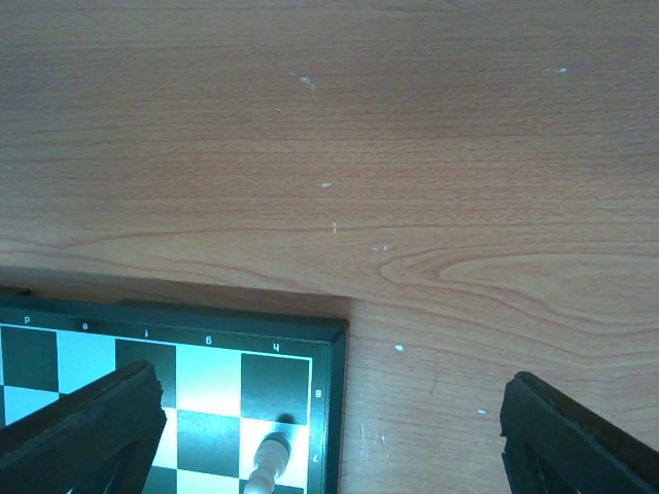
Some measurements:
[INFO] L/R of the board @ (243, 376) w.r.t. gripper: Left
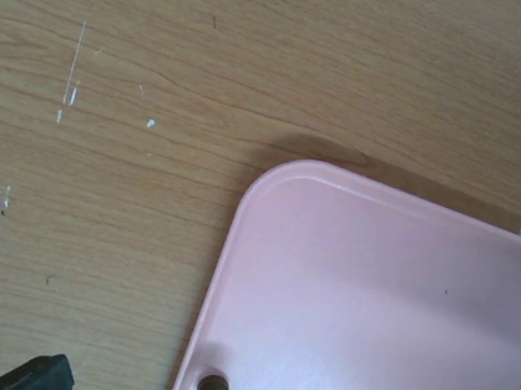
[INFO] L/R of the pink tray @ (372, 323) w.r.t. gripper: Right
